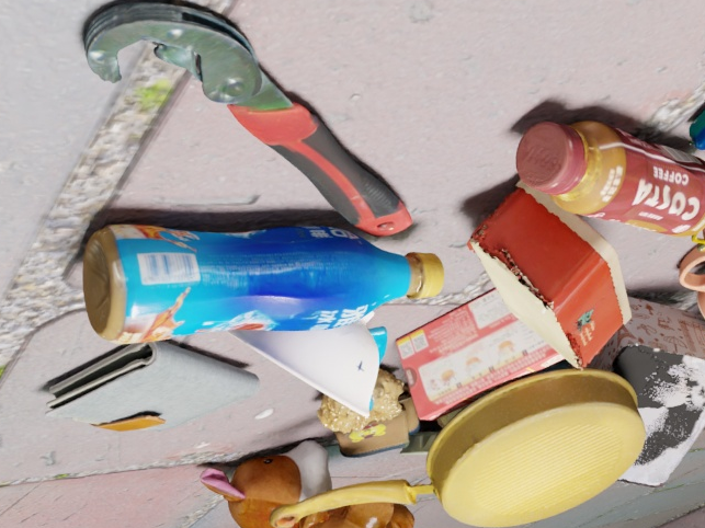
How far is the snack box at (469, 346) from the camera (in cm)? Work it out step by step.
Opposite edges: (418, 418), (560, 354)
Actual size across the view ≈ 12.9 cm
Size in pixels = √((560 - 418)² + (418 - 354)²) = 156 px
Focal length ≈ 1010 px
Distance = focal length × actual size / size in pixels = 1010 × 12.9 / 156 = 83.5 cm
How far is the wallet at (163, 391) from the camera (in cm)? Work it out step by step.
Opposite edges: (47, 403), (259, 383)
Actual size across the view ≈ 16.0 cm
Size in pixels = √((259 - 47)² + (403 - 383)²) = 213 px
Distance = focal length × actual size / size in pixels = 1010 × 16.0 / 213 = 75.9 cm
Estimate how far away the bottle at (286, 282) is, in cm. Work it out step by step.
Opposite edges: (83, 282), (443, 282)
Actual size across the view ≈ 21.6 cm
Size in pixels = 443 - 83 = 360 px
Distance = focal length × actual size / size in pixels = 1010 × 21.6 / 360 = 60.6 cm
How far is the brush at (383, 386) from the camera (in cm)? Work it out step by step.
Opposite edges: (387, 332), (321, 422)
Actual size across the view ≈ 9.4 cm
Size in pixels = √((387 - 321)² + (422 - 332)²) = 112 px
Distance = focal length × actual size / size in pixels = 1010 × 9.4 / 112 = 84.8 cm
